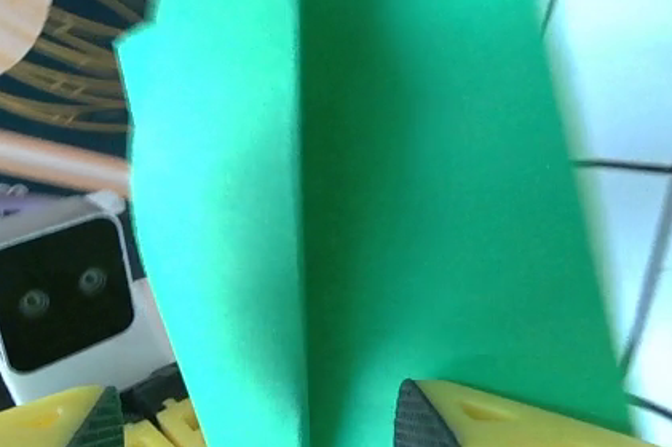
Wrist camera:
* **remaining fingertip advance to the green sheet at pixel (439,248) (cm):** 0.8
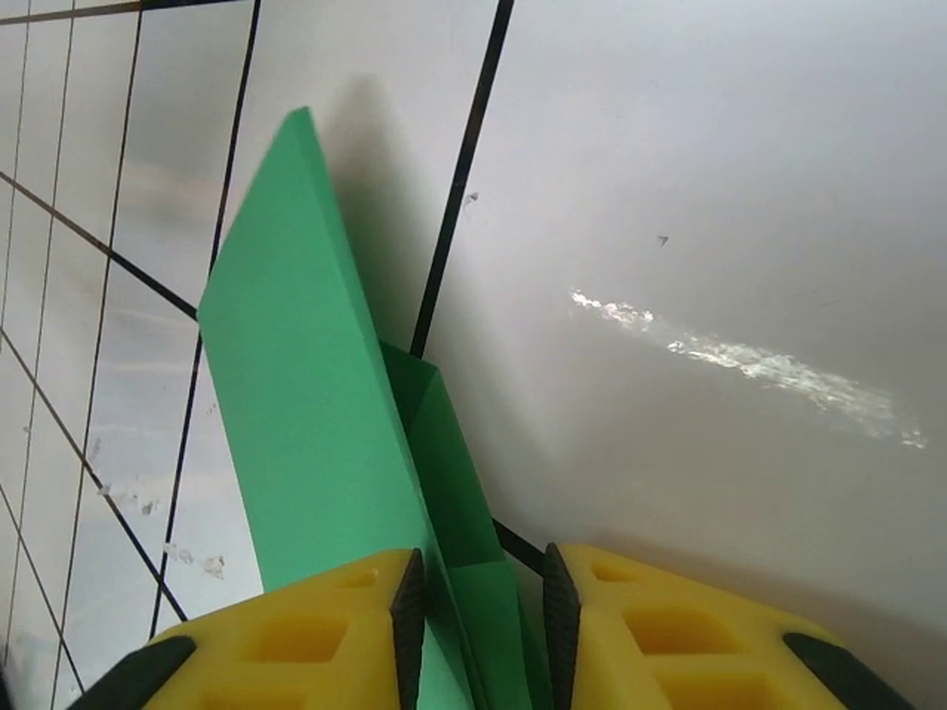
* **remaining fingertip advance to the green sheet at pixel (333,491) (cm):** 2.7
